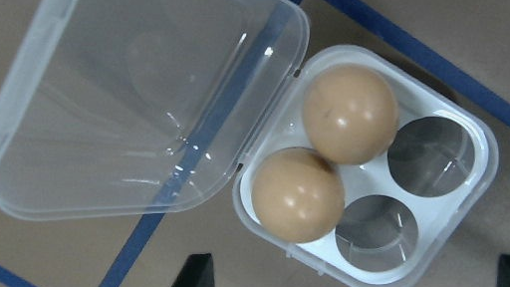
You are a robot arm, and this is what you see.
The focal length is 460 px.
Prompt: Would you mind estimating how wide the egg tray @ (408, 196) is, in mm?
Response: about 102 mm

